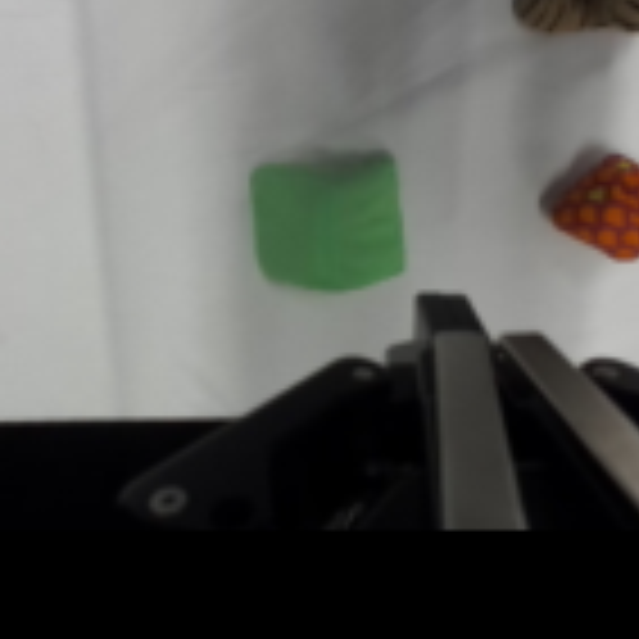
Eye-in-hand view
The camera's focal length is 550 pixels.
pixel 582,20 depth value: 12.1 in.
pixel 43,328 z distance from camera: 16.1 in.
pixel 627,396 to pixel 183,124 straight line: 12.7 in.
depth of pixel 183,124: 13.9 in.
pixel 555,88 distance from lens: 13.5 in.
pixel 47,151 to pixel 555,88 dist: 13.4 in.
pixel 324,324 observed depth: 16.0 in.
